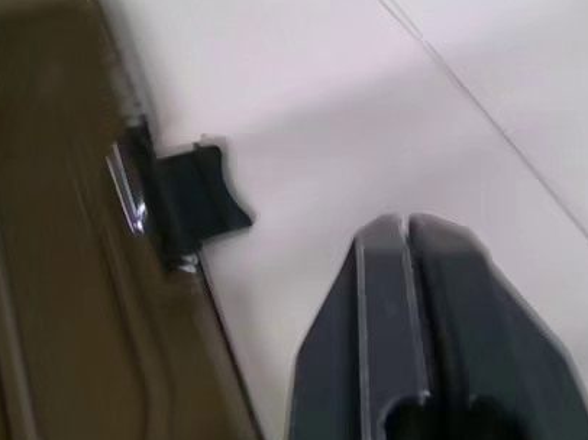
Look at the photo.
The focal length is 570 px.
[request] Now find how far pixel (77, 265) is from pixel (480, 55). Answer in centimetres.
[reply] Looks like 16 cm.
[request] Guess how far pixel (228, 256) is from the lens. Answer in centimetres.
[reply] It's roughly 17 cm from the lens.
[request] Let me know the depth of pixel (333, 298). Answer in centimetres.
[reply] 7 cm, roughly.
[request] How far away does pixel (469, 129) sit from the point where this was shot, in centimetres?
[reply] It's roughly 20 cm from the lens.
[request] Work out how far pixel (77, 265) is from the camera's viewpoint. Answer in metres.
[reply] 0.17 m.
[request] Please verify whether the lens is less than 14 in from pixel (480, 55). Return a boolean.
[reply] True
